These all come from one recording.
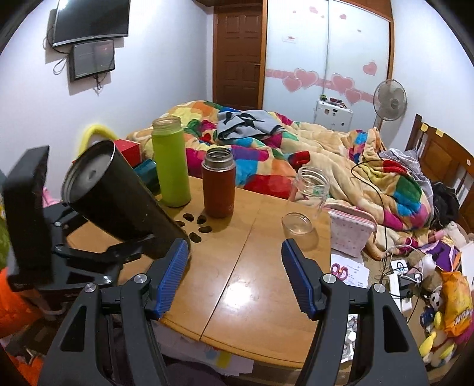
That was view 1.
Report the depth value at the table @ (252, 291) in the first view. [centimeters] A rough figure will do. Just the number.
24
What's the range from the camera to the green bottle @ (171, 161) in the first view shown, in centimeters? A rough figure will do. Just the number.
32
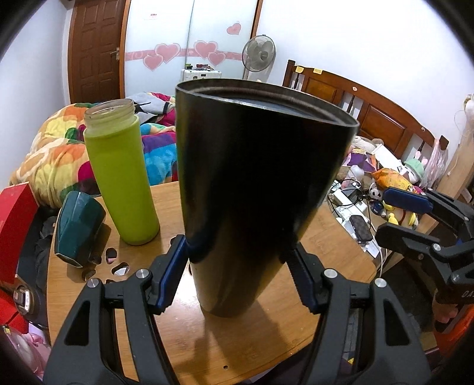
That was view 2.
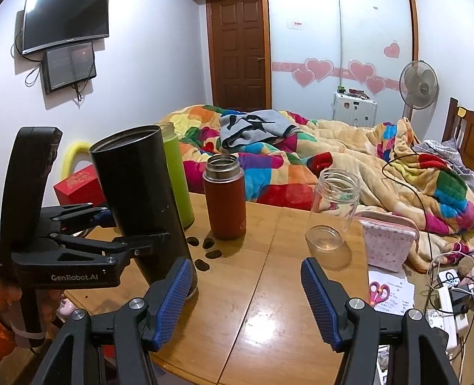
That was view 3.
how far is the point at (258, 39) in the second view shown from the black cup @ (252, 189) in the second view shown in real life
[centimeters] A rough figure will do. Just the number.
195
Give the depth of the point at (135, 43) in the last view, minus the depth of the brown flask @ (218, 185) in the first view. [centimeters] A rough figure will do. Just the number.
109
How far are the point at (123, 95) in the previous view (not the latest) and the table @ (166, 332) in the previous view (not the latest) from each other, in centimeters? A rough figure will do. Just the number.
220
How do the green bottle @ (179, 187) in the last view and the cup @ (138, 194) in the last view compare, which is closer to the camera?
cup
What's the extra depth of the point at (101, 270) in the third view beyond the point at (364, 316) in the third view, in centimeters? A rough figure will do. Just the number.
5
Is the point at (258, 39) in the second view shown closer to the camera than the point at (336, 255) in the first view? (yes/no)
No.
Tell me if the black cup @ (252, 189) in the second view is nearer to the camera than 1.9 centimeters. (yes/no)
No.
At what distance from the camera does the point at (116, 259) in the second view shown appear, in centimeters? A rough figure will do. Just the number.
19
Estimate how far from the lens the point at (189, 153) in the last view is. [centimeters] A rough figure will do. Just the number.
70
